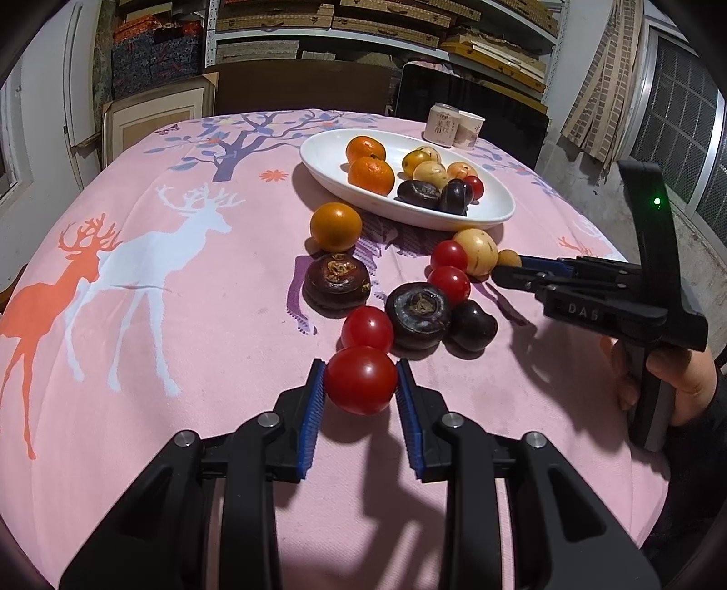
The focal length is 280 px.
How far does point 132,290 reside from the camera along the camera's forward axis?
0.492 ft

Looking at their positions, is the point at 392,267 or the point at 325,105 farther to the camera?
the point at 325,105

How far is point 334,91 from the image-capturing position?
41.80 inches

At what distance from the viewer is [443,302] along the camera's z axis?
165mm

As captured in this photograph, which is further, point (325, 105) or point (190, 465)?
point (325, 105)

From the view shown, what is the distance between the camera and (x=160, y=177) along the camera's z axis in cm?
25.9

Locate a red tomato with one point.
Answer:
(360, 380)

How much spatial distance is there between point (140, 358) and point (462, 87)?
5.126 ft

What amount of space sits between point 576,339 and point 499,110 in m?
1.544

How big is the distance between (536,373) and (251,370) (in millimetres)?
185

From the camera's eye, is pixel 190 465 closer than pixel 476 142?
Yes

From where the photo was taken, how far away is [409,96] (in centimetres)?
106.2

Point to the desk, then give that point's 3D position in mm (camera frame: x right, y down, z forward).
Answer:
(136, 318), at (-140, 12, 135)

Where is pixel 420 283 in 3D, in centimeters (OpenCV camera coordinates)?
(3.8, -1.0, 17.2)

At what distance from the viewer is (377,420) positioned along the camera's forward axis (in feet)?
0.431

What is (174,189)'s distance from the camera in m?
0.245

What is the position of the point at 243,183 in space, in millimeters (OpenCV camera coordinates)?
(-128, -127, 270)

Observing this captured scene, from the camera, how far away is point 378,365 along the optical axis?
0.107 meters

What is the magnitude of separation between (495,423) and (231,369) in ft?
0.496
